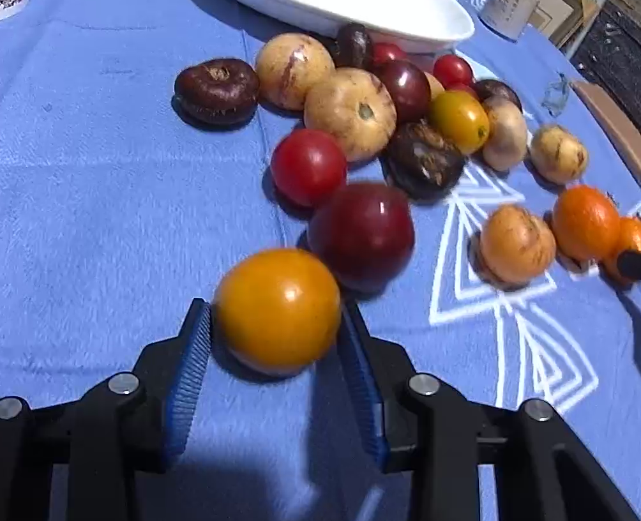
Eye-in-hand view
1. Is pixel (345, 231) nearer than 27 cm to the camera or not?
yes
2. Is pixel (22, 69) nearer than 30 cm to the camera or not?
yes
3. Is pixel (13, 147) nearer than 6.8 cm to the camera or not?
no
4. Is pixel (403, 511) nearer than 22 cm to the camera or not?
yes
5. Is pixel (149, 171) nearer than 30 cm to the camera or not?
yes
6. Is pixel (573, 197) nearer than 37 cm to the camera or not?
yes
